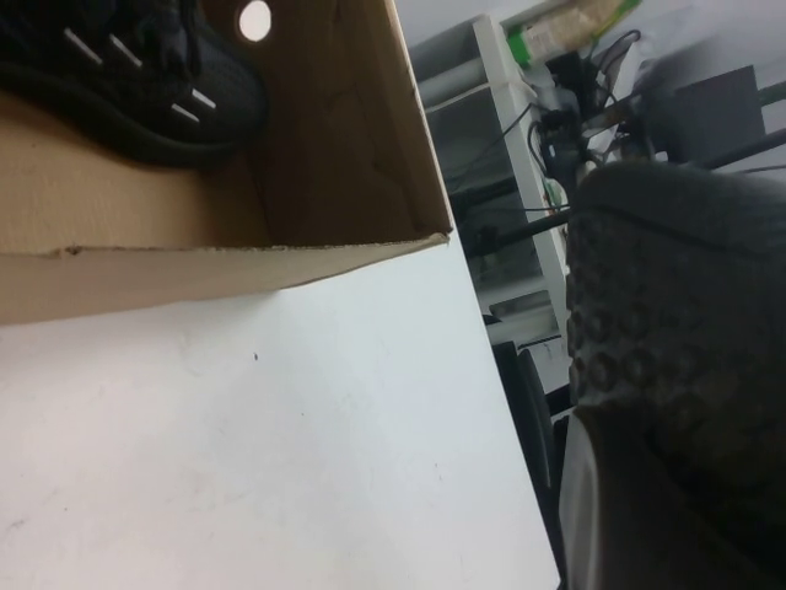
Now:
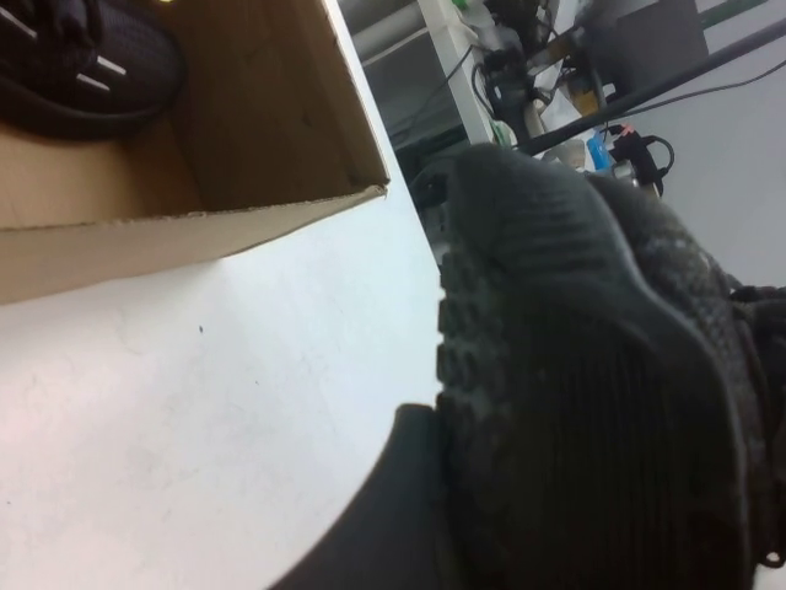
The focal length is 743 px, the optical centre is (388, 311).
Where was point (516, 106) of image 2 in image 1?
[569, 166]
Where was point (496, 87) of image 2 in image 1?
[551, 146]
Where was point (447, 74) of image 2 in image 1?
[504, 129]
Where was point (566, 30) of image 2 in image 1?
[625, 96]
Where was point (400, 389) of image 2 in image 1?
[438, 435]
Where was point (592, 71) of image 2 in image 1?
[646, 138]
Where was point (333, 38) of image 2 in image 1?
[411, 91]
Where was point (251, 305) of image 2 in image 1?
[304, 338]
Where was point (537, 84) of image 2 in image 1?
[590, 146]
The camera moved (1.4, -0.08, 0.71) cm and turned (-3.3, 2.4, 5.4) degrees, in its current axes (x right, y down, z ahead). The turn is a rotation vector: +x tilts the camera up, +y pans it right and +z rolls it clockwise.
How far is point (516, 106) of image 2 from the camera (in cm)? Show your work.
Match in image 1: (569, 166)
Lens distortion: small
With the camera's turn undone = (569, 166) rotated by (3.3, -2.4, -5.4) degrees = (522, 107)
Disparity in x = 522 - 516 = 6 px, too small to triangulate
Estimated depth ≈ 148.6 cm
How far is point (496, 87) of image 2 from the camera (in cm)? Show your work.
Match in image 1: (551, 146)
Lens distortion: small
With the camera's turn undone = (551, 146) rotated by (3.3, -2.4, -5.4) degrees = (503, 89)
Disparity in x = 503 - 496 = 7 px, too small to triangulate
Estimated depth ≈ 141.5 cm
